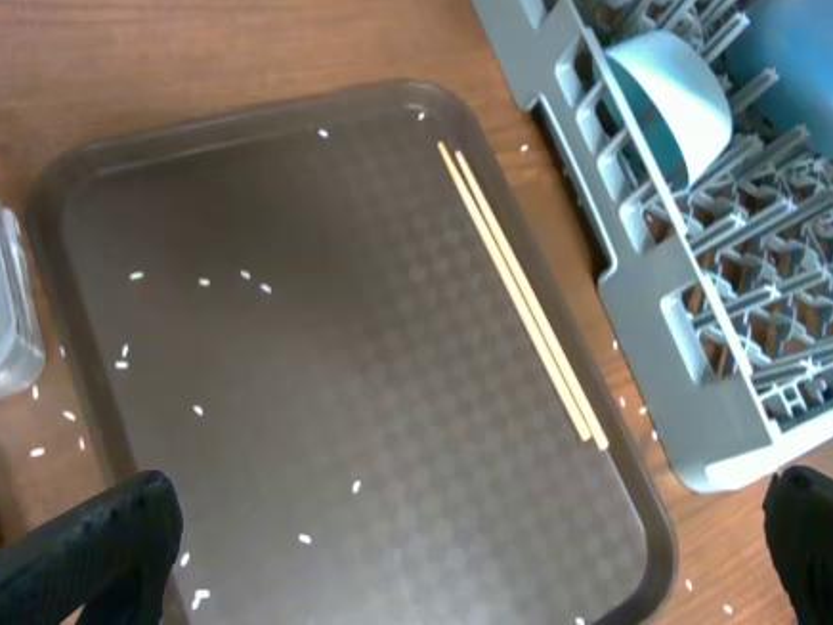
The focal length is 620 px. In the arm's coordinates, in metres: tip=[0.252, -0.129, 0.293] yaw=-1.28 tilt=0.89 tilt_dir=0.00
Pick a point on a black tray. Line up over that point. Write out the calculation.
Black tray: at (362, 375)
Going straight down, the gripper lands at: (304, 521)
Offset right in the picture ≈ 0.026 m
Offset up in the picture ≈ 0.087 m
Picture right, in the arm's axes = (cos(yaw), sin(yaw)) = (cos(-1.28), sin(-1.28)) = (0.287, -0.958)
Picture up, in the arm's axes = (-sin(yaw), cos(yaw)) = (0.958, 0.287)
Move = offset right × picture right + offset up × picture up = 0.026 × (0.287, -0.958) + 0.087 × (0.958, 0.287) = (0.091, 0.000) m
New position = tip + move = (0.252, -0.129) + (0.091, 0.000) = (0.343, -0.129) m
Length of the move = √(0.091² + 0.000²) = 0.091 m
Already lined up (within 0.02 m)? 0.091 ≥ 0.02, so no
